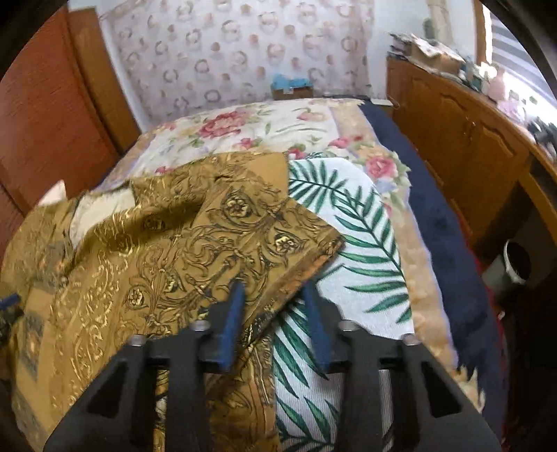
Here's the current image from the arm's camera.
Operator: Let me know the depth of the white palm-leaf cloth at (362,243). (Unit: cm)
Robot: 14.3 cm.
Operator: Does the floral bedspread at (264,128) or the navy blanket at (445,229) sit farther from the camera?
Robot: The floral bedspread.
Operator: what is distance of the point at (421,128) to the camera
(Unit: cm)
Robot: 112.1 cm.
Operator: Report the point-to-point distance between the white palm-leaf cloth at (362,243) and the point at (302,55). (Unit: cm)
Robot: 188.2 cm.
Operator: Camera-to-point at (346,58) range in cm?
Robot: 128.0 cm.
